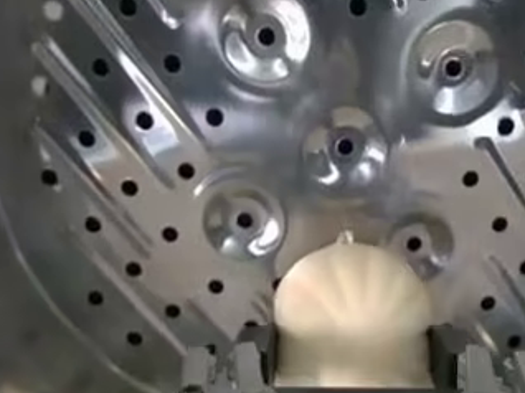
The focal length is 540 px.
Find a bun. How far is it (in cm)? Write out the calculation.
Position in the image: (352, 324)
Endpoints: (274, 309), (430, 309)
Span in the image = 430 − 274 = 156 px
Physical span ≈ 6.5 cm
Distance from the camera = focal length × physical span / span in the image = 540 × 6.5 / 156 = 22.5 cm
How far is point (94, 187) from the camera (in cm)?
21.7
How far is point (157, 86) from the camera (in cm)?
20.5
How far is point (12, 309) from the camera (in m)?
0.209
